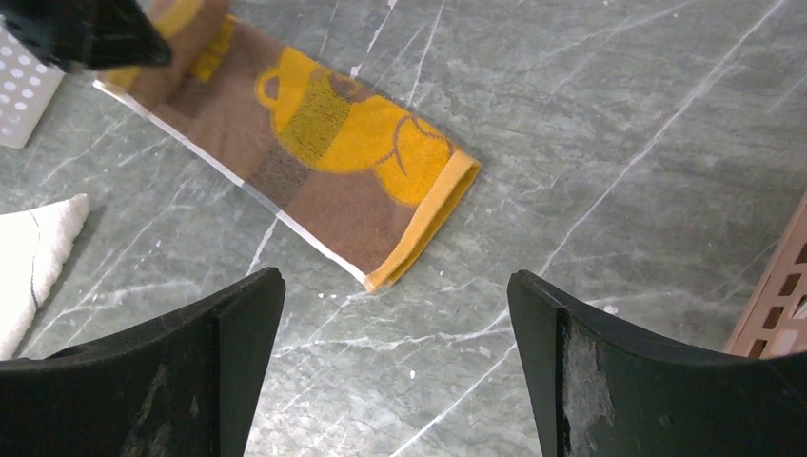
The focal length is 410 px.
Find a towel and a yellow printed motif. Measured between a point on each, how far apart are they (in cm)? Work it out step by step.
Towel: at (360, 175), depth ≈ 32.8 cm
Yellow printed motif: at (345, 137), depth ≈ 33.7 cm
Gap in the image plane ≈ 3.5 cm
Depth gap = 33.7 - 32.8 = 0.9 cm
Total distance = √(gap in the image plane² + depth gap²) = √(3.5² + 0.9²) = 3.6 cm
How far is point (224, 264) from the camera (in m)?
0.35
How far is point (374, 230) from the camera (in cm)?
32.1
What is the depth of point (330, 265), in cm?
32.8
